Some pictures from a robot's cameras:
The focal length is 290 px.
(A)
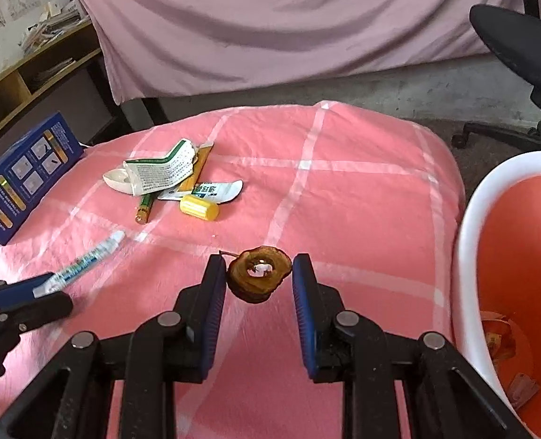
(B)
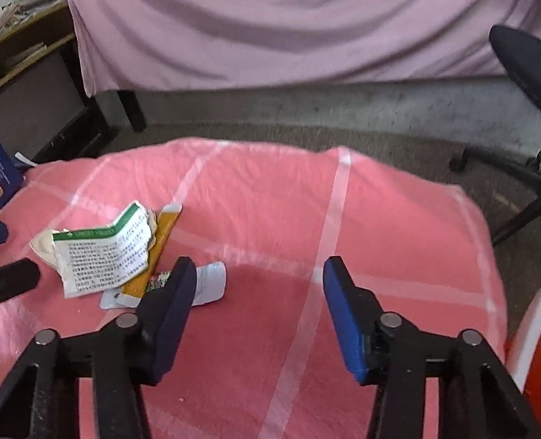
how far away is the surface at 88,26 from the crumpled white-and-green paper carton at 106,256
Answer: 40.2 in
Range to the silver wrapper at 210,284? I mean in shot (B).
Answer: 5.8 in
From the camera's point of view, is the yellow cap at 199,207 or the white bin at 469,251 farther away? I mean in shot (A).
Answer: the yellow cap
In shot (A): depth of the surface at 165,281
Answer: 6.5 in
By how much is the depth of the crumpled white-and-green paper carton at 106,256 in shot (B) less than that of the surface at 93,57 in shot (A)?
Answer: 27.5 in
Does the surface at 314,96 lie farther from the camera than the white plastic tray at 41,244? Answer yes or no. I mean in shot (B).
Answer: yes
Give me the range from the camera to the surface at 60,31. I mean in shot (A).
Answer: 26.9 in
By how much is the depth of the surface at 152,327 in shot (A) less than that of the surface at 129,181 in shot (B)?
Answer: 5.4 in
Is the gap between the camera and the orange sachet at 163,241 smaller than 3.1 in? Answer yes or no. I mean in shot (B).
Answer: no
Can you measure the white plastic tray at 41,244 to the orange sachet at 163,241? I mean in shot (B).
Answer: 4.2 in
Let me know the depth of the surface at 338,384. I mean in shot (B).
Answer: 4.2 in
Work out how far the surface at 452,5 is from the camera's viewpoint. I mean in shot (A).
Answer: 21.3 in
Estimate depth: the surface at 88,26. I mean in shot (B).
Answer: 27.2 in
